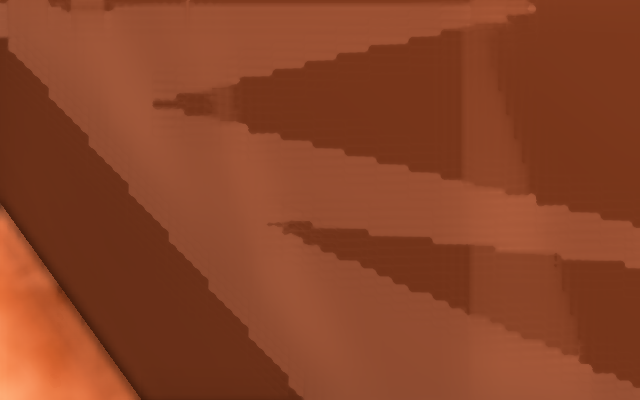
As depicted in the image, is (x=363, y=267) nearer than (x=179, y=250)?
Yes

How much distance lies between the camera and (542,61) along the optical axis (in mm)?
60

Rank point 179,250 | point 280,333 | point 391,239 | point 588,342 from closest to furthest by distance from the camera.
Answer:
point 588,342 < point 391,239 < point 280,333 < point 179,250

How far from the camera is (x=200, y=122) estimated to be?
0.124 m

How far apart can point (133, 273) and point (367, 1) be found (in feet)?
0.588

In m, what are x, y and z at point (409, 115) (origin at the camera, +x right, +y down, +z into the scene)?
(0.012, -0.011, 0.078)

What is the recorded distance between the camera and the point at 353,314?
0.374ft

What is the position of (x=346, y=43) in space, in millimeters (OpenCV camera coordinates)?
(4, -22, 80)

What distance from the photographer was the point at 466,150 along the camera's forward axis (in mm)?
73

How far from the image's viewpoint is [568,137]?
6.2 centimetres

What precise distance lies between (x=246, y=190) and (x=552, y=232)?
69mm

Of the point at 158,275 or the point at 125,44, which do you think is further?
the point at 158,275

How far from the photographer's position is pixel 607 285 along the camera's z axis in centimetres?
6.7

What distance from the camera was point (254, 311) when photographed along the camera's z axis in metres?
0.152

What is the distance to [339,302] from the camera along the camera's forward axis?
4.56 inches

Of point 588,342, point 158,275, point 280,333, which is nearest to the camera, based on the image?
point 588,342

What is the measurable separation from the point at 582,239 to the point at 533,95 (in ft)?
0.058

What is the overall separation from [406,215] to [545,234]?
0.074ft

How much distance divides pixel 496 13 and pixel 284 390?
5.01 inches

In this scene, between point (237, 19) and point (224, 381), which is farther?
point (224, 381)

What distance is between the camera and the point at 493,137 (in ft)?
0.228

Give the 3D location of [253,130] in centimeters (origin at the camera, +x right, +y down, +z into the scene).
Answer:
(-1.2, -1.3, 11.0)
